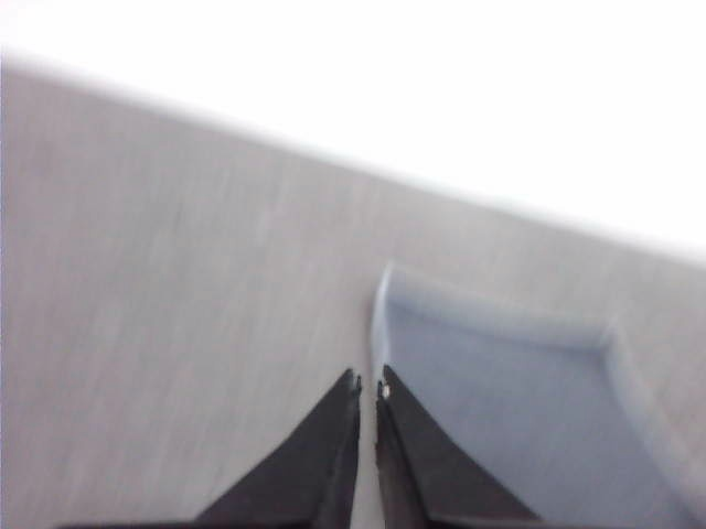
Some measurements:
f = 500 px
More than 10 cm between the camera and the cloth located at (519, 431)? (yes/no) -> yes
The surface at (388, 261) or the surface at (611, 138), which one's closer? -> the surface at (388, 261)
Which of these two is further from the camera: the surface at (536, 73), the surface at (556, 345)? -> the surface at (536, 73)
Give me the range from the camera to the surface at (198, 175). (in cm) -> 54.3 cm
how far away is the surface at (331, 266) from the camera in this shot
(in cm) -> 47.4 cm
